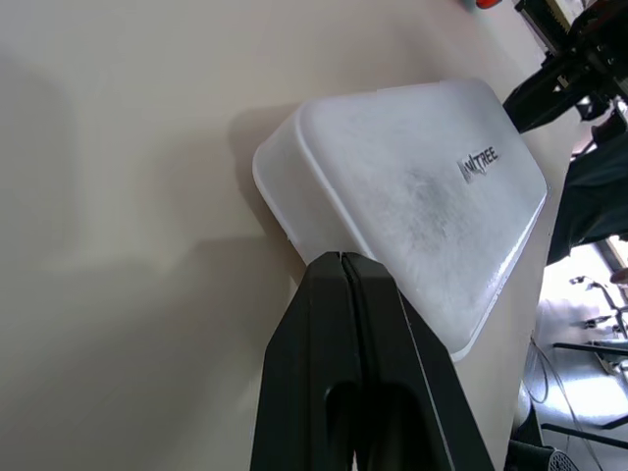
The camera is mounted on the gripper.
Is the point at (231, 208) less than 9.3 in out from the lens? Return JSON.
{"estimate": true}
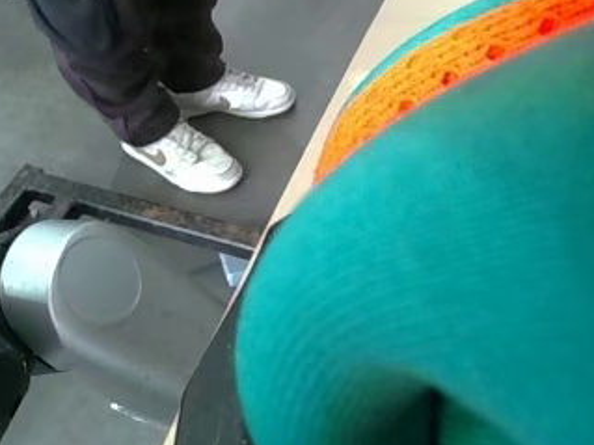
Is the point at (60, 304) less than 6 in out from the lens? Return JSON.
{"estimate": false}
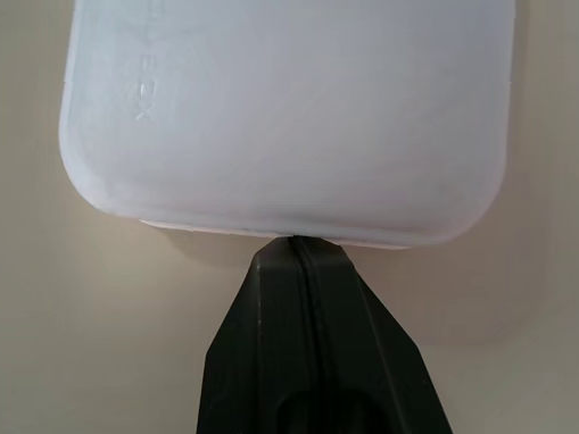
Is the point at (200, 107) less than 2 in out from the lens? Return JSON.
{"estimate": false}
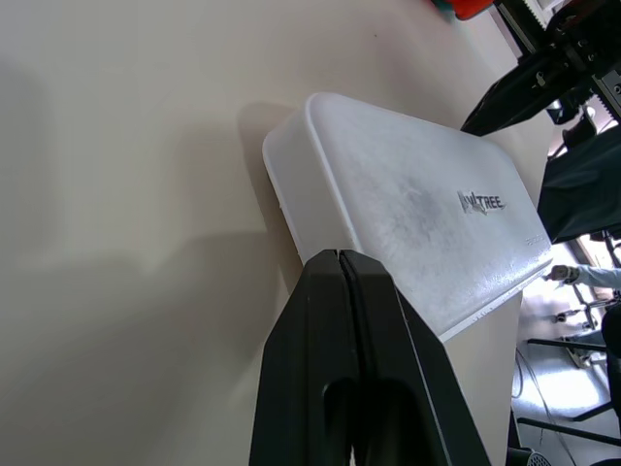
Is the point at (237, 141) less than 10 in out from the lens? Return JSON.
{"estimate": true}
